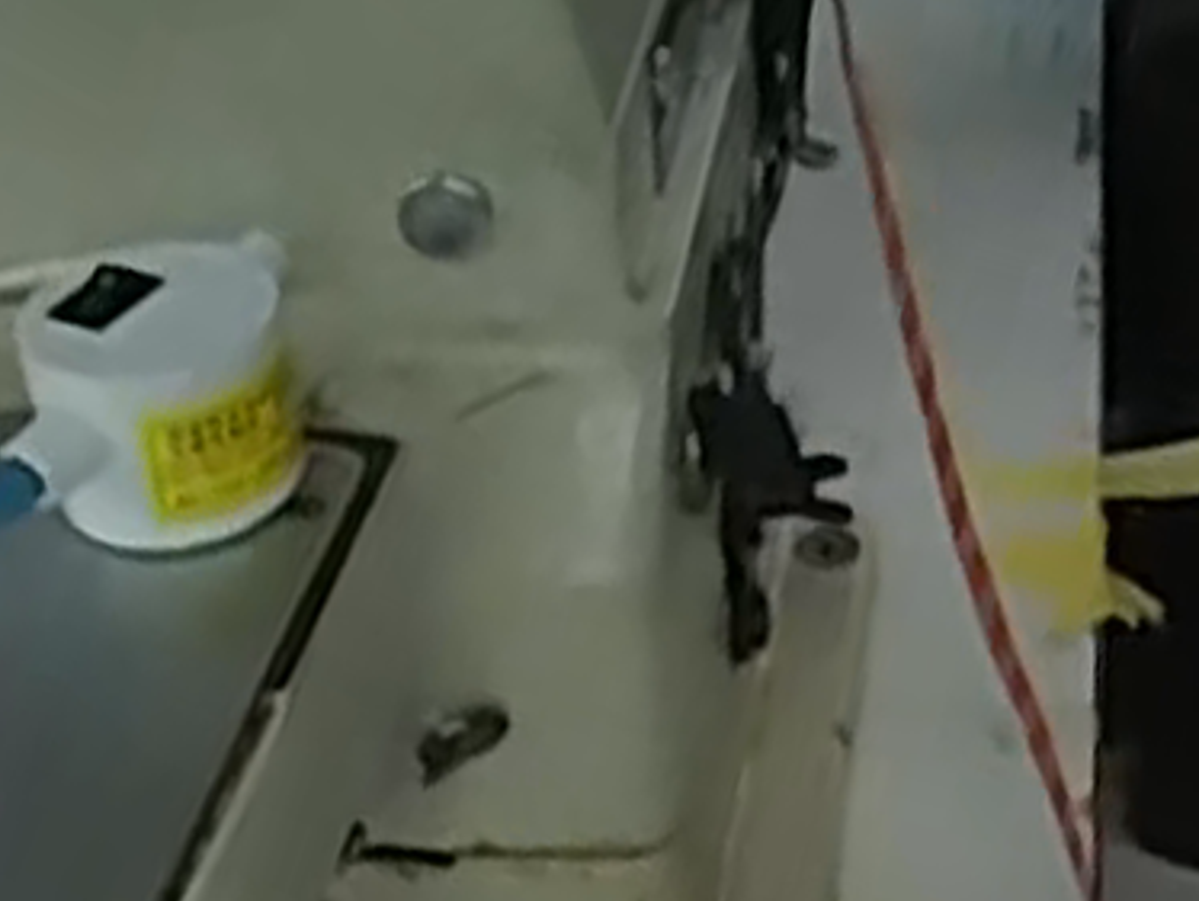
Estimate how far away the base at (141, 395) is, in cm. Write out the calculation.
Edge pixels: (165, 241), (165, 555)
Real size ≈ 4.5 cm
Size in pixels = 555 - 241 = 314 px
Focal length ≈ 2410 px
Depth = focal length * real size / size in pixels = 2410 * 4.5 / 314 = 34.5 cm
